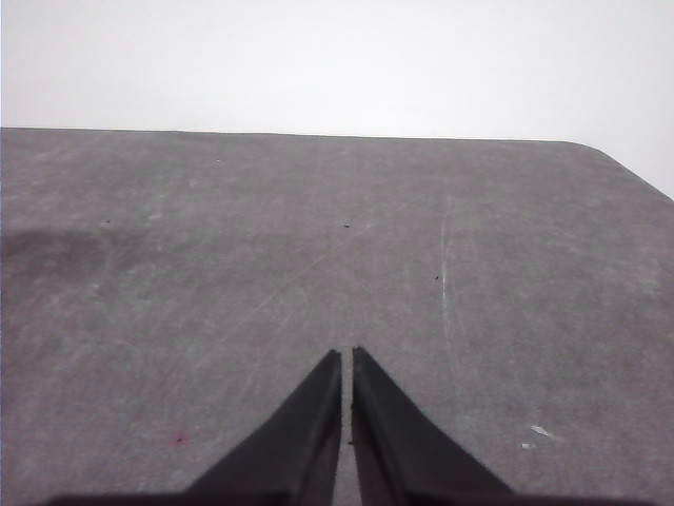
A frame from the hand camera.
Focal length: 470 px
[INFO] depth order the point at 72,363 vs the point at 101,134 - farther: the point at 101,134
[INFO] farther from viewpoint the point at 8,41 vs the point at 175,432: the point at 8,41
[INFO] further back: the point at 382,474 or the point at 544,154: the point at 544,154
